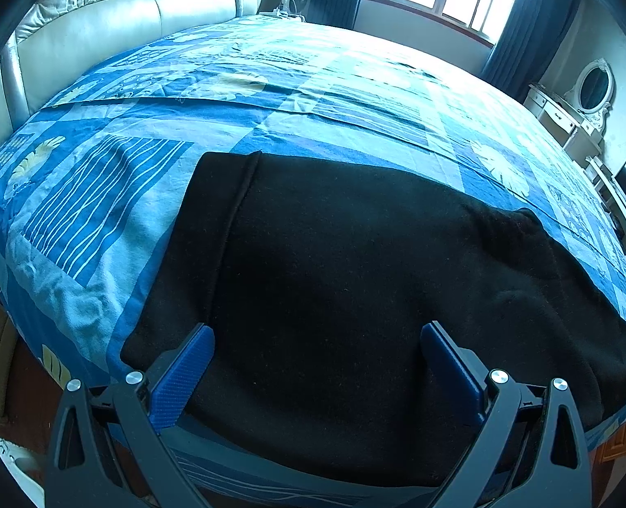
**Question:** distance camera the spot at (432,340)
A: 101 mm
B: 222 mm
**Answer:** A

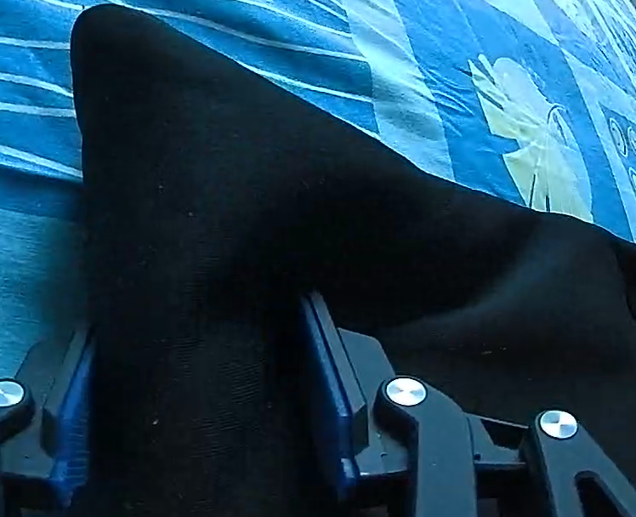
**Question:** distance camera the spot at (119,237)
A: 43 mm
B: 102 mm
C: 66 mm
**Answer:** B

